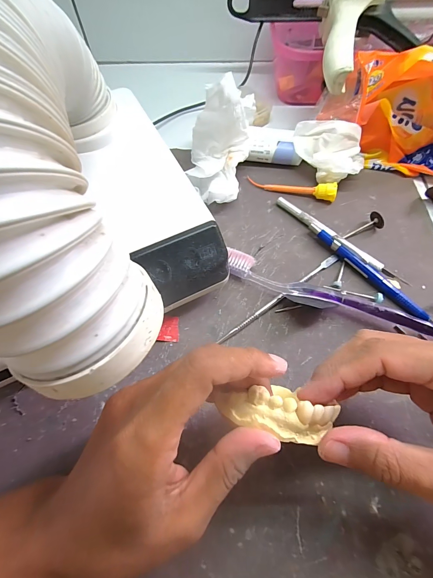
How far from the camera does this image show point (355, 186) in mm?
301

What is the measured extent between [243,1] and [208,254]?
0.317 metres

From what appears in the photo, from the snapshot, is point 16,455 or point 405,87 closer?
point 16,455

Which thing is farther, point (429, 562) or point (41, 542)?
point (429, 562)

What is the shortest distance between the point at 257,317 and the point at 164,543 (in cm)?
14.9

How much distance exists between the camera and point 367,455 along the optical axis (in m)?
0.127

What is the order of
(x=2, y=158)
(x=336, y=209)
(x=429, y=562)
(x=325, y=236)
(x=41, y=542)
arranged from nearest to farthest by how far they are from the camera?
(x=2, y=158) → (x=41, y=542) → (x=429, y=562) → (x=325, y=236) → (x=336, y=209)

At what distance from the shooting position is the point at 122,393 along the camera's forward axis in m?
0.137

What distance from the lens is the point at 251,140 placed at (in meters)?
0.300

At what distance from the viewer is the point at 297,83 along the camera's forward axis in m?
0.359

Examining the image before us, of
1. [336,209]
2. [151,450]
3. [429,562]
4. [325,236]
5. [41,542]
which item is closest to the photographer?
[151,450]

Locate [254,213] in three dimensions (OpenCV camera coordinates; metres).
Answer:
(0.038, -0.075, 0.287)

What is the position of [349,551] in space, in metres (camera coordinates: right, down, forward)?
(0.079, 0.155, 0.170)

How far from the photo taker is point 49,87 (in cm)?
8.9

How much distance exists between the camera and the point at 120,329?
10.2 cm

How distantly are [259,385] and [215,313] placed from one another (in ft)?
0.313

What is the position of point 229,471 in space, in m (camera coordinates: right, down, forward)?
(0.006, 0.084, 0.132)

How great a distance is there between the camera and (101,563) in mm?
127

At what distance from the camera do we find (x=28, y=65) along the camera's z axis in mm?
82

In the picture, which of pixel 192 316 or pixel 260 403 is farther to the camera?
pixel 192 316

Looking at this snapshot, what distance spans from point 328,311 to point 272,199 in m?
0.129

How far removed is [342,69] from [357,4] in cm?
8.5

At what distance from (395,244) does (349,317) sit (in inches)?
3.67
